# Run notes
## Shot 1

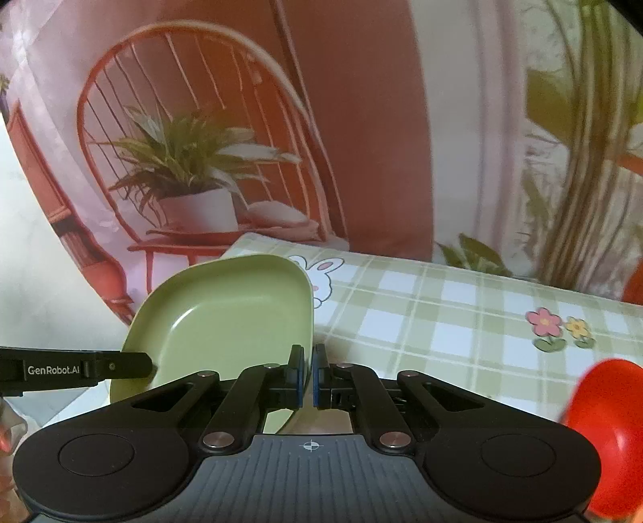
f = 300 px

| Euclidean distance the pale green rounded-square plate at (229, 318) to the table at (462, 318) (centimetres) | 20.1 |
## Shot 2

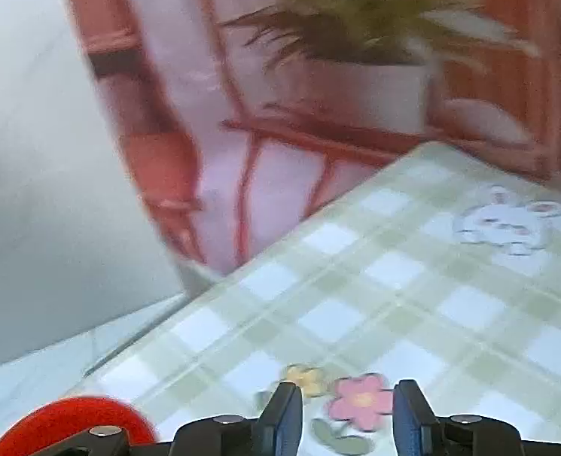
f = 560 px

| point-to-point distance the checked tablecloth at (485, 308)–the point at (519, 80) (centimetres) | 20.6 |
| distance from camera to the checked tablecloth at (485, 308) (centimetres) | 33.6 |
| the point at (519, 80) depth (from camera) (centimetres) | 42.4 |
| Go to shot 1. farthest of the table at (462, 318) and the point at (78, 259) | point at (78, 259) |
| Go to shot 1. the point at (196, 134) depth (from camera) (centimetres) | 31.3 |
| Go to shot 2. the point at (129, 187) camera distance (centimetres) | 110.7 |
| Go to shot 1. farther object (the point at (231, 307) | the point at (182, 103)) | point at (182, 103) |
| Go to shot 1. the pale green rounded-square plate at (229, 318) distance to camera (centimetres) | 18.7 |
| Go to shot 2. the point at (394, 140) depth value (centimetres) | 57.9 |
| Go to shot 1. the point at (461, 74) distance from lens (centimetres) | 17.9 |
